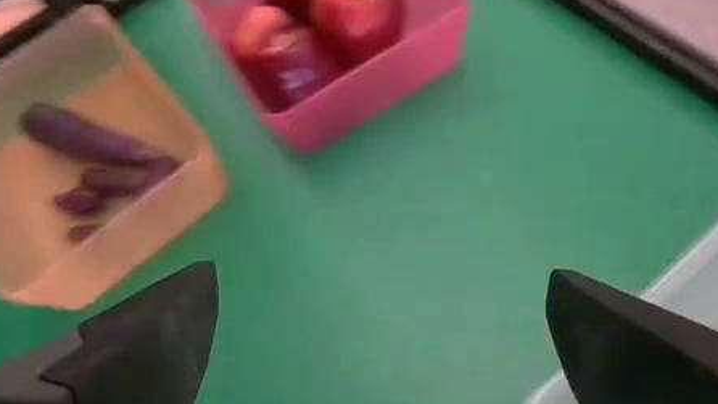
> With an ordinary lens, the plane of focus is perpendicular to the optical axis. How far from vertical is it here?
60 deg
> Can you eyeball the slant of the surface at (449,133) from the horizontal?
0 deg
